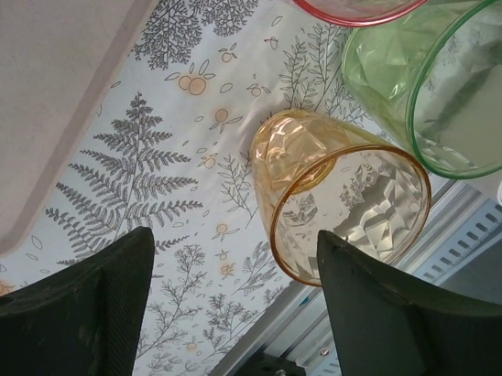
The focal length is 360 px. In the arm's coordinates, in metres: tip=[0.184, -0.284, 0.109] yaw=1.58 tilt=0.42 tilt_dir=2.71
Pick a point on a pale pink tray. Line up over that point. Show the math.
Pale pink tray: at (36, 43)
Spot straight below the gripper: (206, 148)
Error right in the picture ≈ -0.088 m
Error up in the picture ≈ 0.069 m
Picture right, in the arm's axes = (cos(yaw), sin(yaw)) = (cos(1.58), sin(1.58)) = (-0.009, 1.000)
Picture up, in the arm's axes = (-sin(yaw), cos(yaw)) = (-1.000, -0.009)
Move = error right * picture right + error up * picture up = -0.088 * (-0.009, 1.000) + 0.069 * (-1.000, -0.009) = (-0.068, -0.089) m
Goal = tip + move = (0.184, -0.284) + (-0.068, -0.089) = (0.116, -0.373) m
Length of the move = sqrt((-0.068)^2 + (-0.089)^2) = 0.112 m
Already lined up (within 0.02 m)? 0.112 >= 0.02, so no
